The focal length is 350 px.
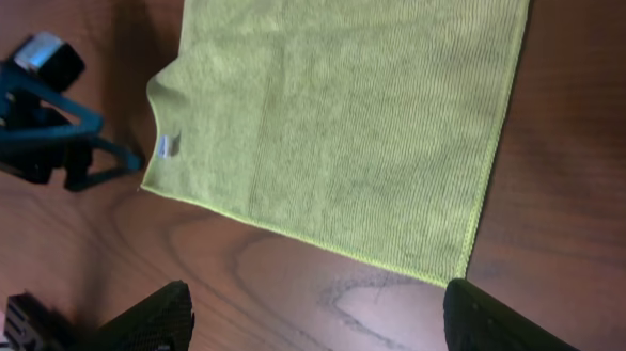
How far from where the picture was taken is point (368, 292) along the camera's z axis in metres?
0.213

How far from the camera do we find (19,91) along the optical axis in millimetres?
263

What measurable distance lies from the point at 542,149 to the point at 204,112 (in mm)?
257

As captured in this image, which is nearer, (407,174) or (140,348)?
(140,348)

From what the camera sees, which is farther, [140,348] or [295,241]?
[295,241]

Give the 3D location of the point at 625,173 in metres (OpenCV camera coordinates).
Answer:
(0.135, -0.001, 0.149)

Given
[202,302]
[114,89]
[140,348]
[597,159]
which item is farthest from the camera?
[114,89]

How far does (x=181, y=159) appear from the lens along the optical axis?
326 millimetres

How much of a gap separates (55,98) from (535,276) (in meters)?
0.343

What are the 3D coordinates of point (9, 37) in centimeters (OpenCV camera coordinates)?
(-57.9, -26.2, 65.8)

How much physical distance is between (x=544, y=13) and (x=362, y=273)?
170 mm

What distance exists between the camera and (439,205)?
0.191 meters

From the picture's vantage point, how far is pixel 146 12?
380mm

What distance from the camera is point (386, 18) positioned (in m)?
0.218

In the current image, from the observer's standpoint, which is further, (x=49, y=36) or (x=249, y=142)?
(x=49, y=36)

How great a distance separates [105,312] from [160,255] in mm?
132

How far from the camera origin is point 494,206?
6.95 inches

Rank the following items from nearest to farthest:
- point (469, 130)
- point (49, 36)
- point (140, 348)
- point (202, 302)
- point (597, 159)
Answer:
point (140, 348), point (597, 159), point (469, 130), point (202, 302), point (49, 36)

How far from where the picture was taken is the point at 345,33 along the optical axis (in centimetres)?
23.4

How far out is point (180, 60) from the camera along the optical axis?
1.075ft

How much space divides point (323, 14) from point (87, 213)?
0.381 meters

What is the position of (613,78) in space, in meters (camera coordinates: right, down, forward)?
(0.134, -0.043, 0.153)

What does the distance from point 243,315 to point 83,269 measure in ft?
0.918
